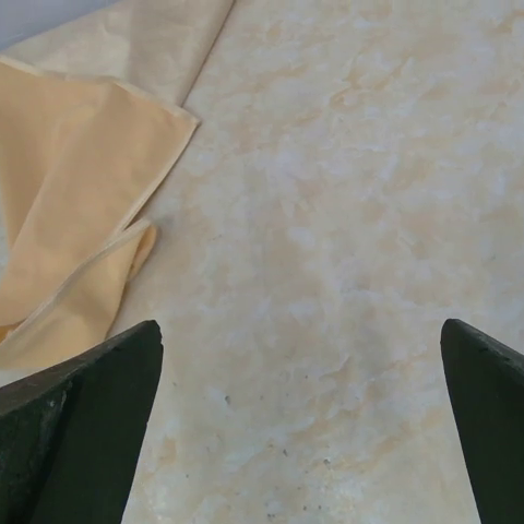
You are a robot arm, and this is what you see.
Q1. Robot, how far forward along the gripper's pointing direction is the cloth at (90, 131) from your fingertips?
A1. Around 292 millimeters

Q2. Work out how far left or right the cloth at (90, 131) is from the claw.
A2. 201 millimeters left

